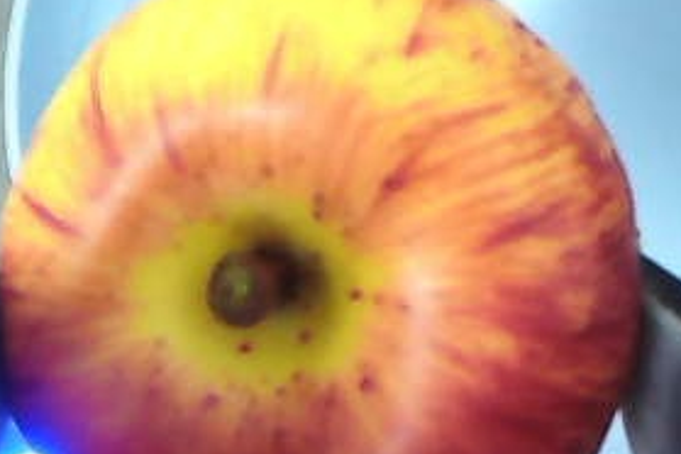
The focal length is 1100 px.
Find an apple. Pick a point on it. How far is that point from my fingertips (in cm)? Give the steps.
Where the fingertips would meet: at (323, 279), depth ~ 13.4 cm
Apple: at (318, 267), depth ~ 11.3 cm
Forward = object depth - fingertip depth = 11.3 - 13.4 = -2.1 cm
Right of the fingertips ~ 0.0 cm
Down from the fingertips ~ -0.5 cm
Distance = sqrt(forward**2 + right**2 + down**2) = sqrt((-2.1)**2 + 0.0**2 + (-0.5)**2) = 2.2 cm
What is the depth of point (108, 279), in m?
0.115
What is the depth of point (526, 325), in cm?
11.0
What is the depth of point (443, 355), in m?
0.109
